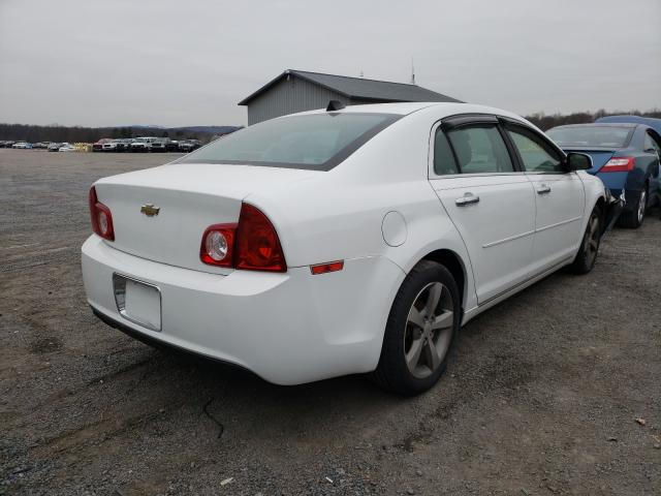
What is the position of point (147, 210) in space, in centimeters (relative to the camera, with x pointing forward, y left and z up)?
(229, 82, 17)

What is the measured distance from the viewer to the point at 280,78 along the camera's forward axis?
2883cm

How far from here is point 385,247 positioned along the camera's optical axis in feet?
7.27

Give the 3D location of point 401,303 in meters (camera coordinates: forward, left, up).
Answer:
(2.31, -0.32, -0.25)

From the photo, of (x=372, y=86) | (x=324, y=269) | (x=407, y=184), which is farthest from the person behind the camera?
(x=372, y=86)

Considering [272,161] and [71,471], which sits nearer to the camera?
[71,471]

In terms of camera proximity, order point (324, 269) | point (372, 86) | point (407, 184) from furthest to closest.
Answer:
1. point (372, 86)
2. point (407, 184)
3. point (324, 269)

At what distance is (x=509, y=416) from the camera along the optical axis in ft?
7.88

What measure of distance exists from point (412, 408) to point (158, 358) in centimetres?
152

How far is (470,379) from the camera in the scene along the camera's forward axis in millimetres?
2775

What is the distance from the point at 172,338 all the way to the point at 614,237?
6188mm

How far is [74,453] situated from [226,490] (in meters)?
0.71

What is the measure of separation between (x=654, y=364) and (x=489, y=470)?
1.55 meters

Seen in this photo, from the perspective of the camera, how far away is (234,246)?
1991 mm

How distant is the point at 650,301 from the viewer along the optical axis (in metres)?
4.01

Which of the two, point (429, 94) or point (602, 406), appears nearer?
point (602, 406)

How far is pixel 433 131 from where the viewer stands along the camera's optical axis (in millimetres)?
2736

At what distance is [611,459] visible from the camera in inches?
82.3

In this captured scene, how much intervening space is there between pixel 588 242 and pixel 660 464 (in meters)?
2.89

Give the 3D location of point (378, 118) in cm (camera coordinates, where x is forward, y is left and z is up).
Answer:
(273, -26, 69)

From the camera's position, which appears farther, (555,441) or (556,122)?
(556,122)

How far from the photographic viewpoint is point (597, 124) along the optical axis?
786cm

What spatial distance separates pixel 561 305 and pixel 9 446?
3.63 m
